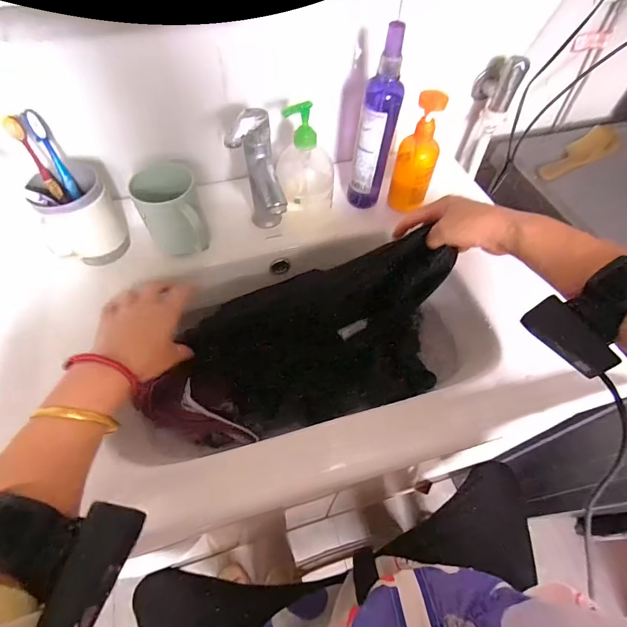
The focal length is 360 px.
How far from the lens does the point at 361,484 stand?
1.067 meters

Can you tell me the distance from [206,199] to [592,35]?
0.645 meters

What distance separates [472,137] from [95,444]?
725 mm

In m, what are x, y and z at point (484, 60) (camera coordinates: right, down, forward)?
(0.259, -0.384, 0.550)

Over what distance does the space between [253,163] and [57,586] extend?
0.439 meters

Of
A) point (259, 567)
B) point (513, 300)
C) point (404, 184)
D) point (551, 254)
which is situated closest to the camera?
point (551, 254)

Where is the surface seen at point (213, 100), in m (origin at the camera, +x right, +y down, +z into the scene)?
(-0.133, -0.284, 0.484)

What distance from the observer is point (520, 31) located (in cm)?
52.6

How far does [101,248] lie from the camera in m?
0.491

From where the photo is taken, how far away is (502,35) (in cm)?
52.8

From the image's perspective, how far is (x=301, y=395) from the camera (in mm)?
506

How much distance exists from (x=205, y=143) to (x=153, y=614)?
721 mm

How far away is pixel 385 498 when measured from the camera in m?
1.045

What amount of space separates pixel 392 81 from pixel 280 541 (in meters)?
1.073

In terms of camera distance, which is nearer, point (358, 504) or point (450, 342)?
point (450, 342)

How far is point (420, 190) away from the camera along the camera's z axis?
524mm

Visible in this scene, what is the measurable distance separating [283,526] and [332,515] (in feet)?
0.469

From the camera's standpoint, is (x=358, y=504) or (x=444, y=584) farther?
(x=358, y=504)

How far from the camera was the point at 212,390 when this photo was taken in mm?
475

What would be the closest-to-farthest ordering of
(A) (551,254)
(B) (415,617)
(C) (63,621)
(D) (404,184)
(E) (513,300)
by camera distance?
1. (C) (63,621)
2. (B) (415,617)
3. (A) (551,254)
4. (E) (513,300)
5. (D) (404,184)

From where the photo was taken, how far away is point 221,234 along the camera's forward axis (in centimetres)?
54.0

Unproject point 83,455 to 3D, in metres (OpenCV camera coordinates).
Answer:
(-0.172, 0.106, 0.271)

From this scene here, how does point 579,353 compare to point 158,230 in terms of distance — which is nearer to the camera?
point 579,353
